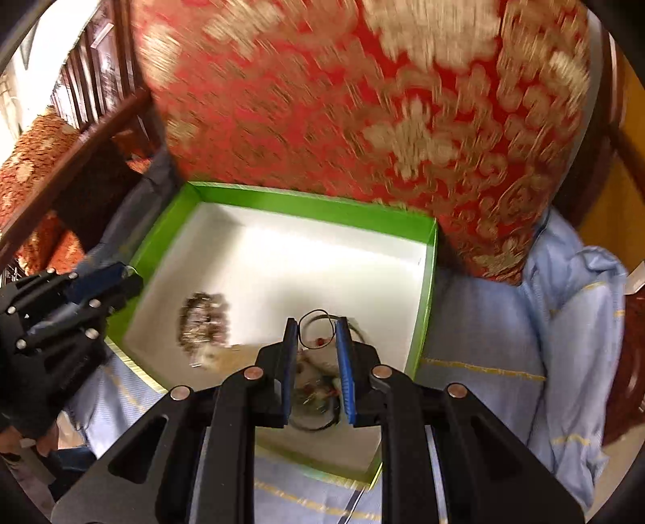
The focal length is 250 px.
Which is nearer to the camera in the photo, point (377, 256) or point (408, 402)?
point (408, 402)

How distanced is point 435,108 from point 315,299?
19.8cm

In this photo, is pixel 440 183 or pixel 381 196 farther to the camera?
pixel 381 196

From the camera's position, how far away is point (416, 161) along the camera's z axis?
15.0 centimetres

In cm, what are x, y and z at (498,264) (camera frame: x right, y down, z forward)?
(17.3, 0.2, 19.4)

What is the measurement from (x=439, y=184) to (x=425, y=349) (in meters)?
0.144

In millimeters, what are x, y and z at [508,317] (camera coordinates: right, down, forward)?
(201, 59, 202)

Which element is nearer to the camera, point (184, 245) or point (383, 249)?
point (383, 249)

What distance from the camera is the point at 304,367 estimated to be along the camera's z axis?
19.0cm

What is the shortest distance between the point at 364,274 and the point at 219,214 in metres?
0.199

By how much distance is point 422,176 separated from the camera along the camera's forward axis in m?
0.158

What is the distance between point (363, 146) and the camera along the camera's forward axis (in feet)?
0.517

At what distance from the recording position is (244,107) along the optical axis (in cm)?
16.5

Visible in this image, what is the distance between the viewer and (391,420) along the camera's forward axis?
59 millimetres

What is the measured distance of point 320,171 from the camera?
0.192 metres

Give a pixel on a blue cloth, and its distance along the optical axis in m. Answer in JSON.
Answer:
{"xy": [484, 323], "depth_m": 0.205}

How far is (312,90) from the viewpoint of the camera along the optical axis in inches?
5.36

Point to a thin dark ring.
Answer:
[317, 331]

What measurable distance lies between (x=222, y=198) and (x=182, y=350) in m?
0.181
